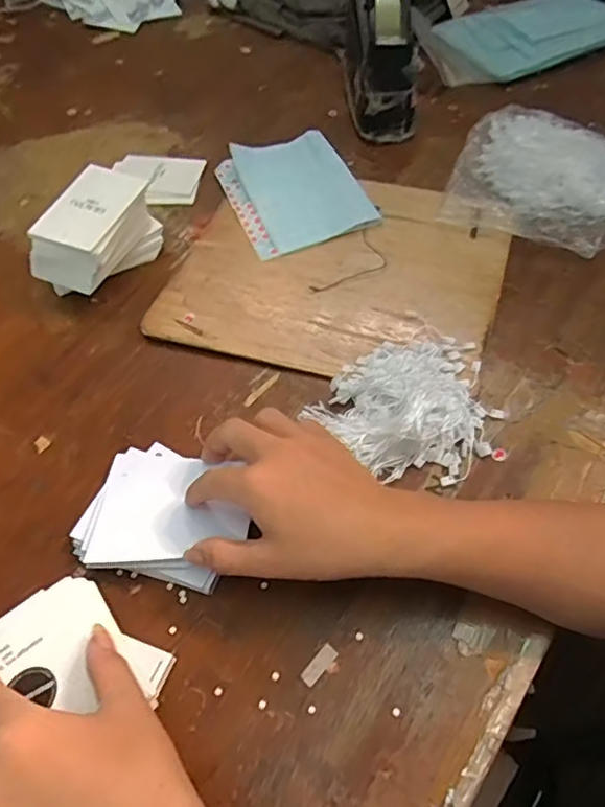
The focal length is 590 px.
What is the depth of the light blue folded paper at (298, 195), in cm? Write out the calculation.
Opposite edges: (232, 143), (288, 254)
Real size ≈ 12.6 cm
Size in the image = sqrt((288 - 232)^2 + (254 - 143)^2) = 124 px
Depth = focal length * real size / size in the image = 590 * 12.6 / 124 = 60.0 cm
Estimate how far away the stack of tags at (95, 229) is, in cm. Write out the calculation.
Opposite edges: (27, 232), (162, 232)
Real size ≈ 11.9 cm
Size in the image = 162 - 27 = 135 px
Depth = focal length * real size / size in the image = 590 * 11.9 / 135 = 52.0 cm
